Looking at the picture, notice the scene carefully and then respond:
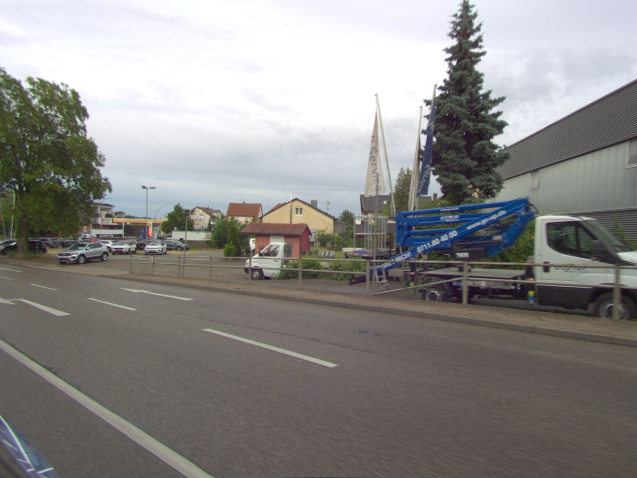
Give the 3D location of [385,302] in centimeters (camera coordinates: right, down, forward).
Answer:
(148, 136, 872)

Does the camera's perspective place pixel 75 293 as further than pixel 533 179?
No

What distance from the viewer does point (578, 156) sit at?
17.0 meters

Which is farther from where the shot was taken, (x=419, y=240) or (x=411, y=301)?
(x=419, y=240)

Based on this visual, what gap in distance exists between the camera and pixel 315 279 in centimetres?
1894

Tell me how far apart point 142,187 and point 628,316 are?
167 ft

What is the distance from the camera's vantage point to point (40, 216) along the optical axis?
126ft

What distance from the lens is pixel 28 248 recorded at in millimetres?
36465

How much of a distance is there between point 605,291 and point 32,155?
42811 mm

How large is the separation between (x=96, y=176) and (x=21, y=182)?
17.9 ft

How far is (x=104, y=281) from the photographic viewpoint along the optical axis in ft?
56.7

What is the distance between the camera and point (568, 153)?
17.5 metres

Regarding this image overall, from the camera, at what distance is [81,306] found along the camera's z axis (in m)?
9.73

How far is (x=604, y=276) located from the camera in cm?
742

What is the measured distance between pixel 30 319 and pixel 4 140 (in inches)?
1192

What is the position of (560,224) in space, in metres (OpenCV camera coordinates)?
(4.98, -0.30, 8.03)

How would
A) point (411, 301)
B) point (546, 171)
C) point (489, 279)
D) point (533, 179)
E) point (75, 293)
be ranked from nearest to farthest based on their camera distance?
point (489, 279) → point (411, 301) → point (75, 293) → point (546, 171) → point (533, 179)

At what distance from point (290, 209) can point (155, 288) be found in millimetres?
51548

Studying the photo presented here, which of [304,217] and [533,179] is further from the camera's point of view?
[304,217]

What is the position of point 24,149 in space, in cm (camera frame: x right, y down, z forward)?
(-2507, -743, 3463)

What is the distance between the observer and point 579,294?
7.69 m

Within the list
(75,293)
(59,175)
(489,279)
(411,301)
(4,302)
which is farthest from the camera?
(59,175)

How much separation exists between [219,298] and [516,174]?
63.3 feet
